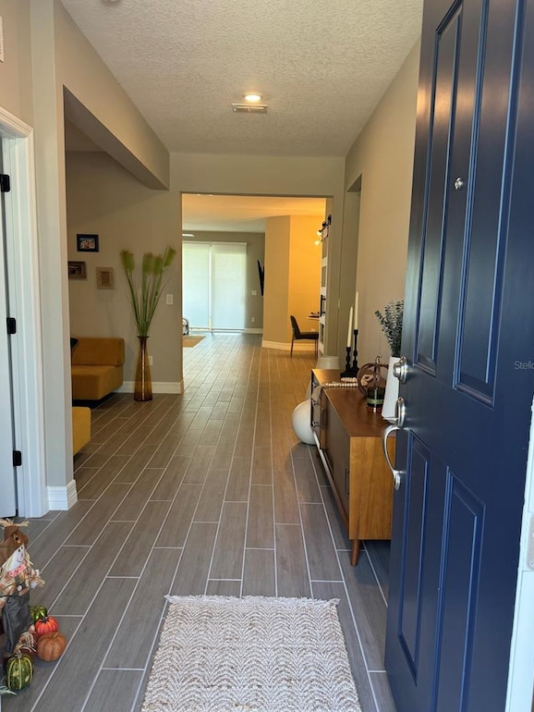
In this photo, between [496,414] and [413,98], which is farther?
[413,98]

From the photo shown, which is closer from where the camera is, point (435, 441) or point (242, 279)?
point (435, 441)

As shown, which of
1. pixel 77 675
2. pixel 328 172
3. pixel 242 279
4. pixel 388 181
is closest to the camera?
pixel 77 675

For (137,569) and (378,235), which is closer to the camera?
(137,569)

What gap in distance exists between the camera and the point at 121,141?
3.90 metres

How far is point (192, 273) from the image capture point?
14278 mm

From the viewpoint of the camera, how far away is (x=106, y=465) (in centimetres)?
371

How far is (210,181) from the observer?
583cm

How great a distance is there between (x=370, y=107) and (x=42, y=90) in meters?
2.55

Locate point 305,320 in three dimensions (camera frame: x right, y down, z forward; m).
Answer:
(0.82, -0.76, 10.77)

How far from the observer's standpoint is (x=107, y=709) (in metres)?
1.54

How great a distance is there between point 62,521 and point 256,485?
4.00 ft

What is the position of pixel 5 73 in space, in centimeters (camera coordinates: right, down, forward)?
(-126, -136, 242)

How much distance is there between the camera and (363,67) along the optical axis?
337cm

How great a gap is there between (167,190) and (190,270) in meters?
8.46

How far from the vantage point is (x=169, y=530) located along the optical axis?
8.90ft

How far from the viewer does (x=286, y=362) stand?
909 centimetres

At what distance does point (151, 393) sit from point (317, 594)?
426 centimetres

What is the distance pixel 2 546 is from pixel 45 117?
220 centimetres

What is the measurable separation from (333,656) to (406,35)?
3.20 m

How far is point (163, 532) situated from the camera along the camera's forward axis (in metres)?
2.69

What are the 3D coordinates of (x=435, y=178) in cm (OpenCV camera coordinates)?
(43, -45, 128)

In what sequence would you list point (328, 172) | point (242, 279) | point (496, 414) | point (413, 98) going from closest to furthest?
point (496, 414)
point (413, 98)
point (328, 172)
point (242, 279)
